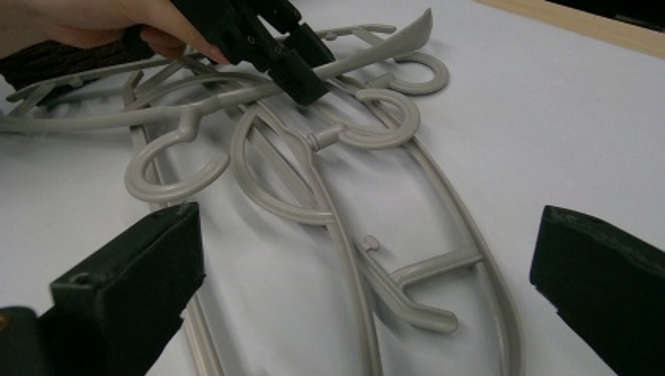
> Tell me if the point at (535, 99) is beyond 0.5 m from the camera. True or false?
False.
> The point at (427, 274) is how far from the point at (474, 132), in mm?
That's roughly 133 mm.
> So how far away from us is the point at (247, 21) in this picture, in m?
The depth is 0.205 m.
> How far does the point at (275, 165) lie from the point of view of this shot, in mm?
About 238 mm from the camera.
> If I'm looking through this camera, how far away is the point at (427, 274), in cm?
The point at (427, 274) sits about 18.1 cm away.
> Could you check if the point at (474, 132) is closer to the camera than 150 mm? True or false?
False.
